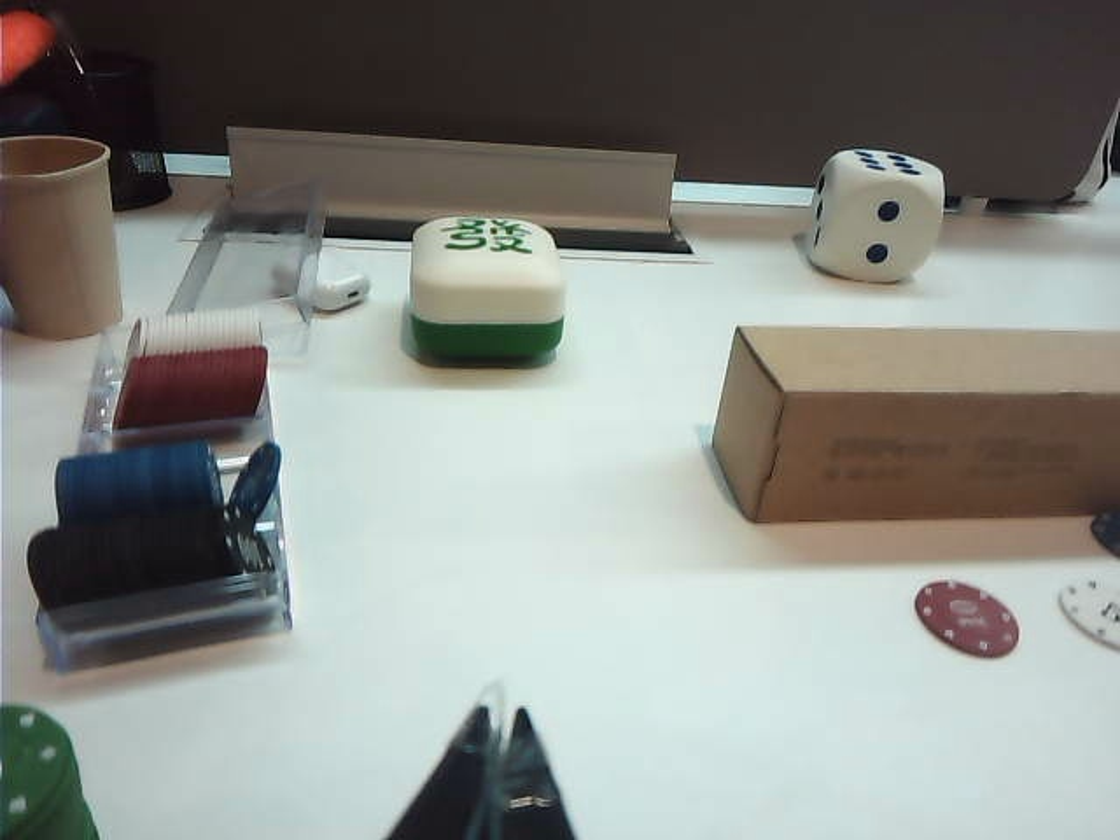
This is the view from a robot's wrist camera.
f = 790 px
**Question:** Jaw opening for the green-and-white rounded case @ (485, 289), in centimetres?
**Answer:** 8.2 cm.

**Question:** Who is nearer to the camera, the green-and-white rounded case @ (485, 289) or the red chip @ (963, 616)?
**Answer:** The red chip.

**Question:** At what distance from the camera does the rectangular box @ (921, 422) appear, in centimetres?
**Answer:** 33.7 cm.

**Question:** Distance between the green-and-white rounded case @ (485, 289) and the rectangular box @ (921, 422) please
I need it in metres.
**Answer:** 0.223 m.

